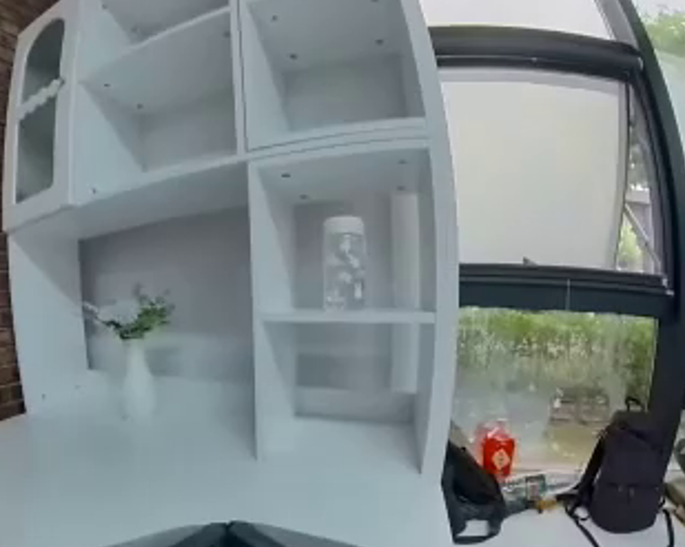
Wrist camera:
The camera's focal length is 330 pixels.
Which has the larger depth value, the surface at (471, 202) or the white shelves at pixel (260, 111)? The surface at (471, 202).
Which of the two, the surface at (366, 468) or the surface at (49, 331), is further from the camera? The surface at (49, 331).
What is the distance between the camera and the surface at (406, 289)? ~31.0 inches.
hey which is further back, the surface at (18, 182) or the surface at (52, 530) The surface at (18, 182).
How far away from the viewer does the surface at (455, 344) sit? ~18.5 inches.
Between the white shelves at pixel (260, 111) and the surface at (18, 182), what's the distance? ~25.2 inches.
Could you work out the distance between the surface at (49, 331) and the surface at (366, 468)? ~35.4 inches.
